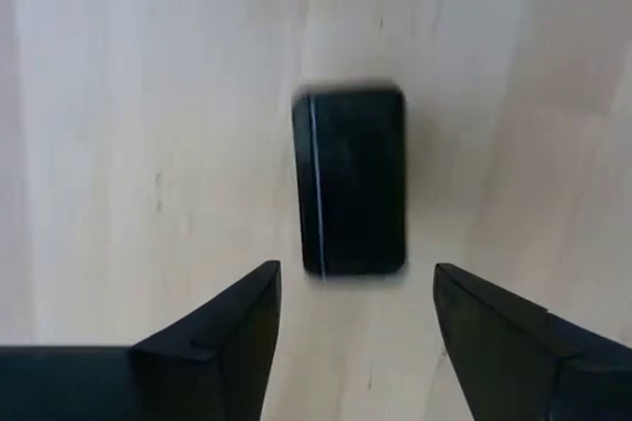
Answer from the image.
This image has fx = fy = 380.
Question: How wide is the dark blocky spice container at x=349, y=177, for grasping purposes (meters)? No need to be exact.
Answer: Looks like 0.03m.

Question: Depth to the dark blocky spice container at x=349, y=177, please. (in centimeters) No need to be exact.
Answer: Roughly 11cm from the viewpoint.

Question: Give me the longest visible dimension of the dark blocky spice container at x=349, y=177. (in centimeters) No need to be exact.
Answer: Roughly 5cm at its longest.

